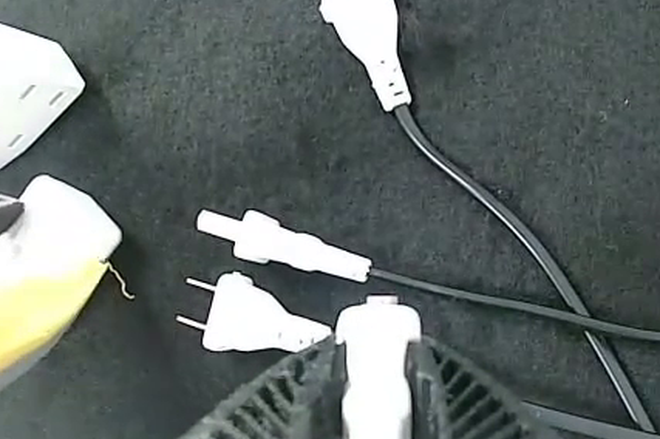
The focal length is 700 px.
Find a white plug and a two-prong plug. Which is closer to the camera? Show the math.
White plug: at (376, 405), depth: about 11.9 cm
Two-prong plug: at (252, 325), depth: about 20.8 cm
Depths: 11.9 < 20.8
Answer: white plug
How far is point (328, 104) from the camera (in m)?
0.222
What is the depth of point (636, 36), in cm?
20.8
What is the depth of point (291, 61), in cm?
22.5
